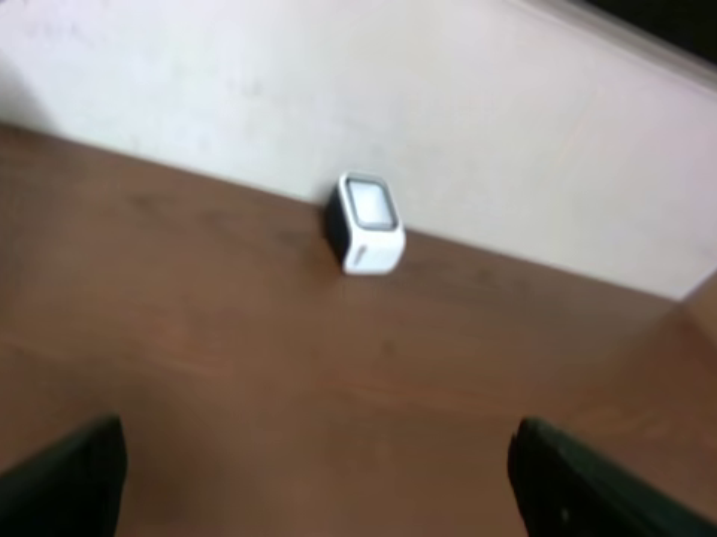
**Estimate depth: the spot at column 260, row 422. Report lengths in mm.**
From where the picture was taken, the spot at column 260, row 422 is about 440 millimetres away.

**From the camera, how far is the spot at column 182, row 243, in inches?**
The spot at column 182, row 243 has a depth from the camera of 22.2 inches.

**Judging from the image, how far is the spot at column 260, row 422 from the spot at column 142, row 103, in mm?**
The distance of the spot at column 260, row 422 from the spot at column 142, row 103 is about 431 millimetres.

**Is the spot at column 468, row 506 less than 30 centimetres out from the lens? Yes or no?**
No.

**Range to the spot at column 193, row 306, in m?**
In this image, the depth of the spot at column 193, row 306 is roughly 0.505 metres.

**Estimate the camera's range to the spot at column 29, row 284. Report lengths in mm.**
The spot at column 29, row 284 lies at roughly 438 millimetres from the camera.

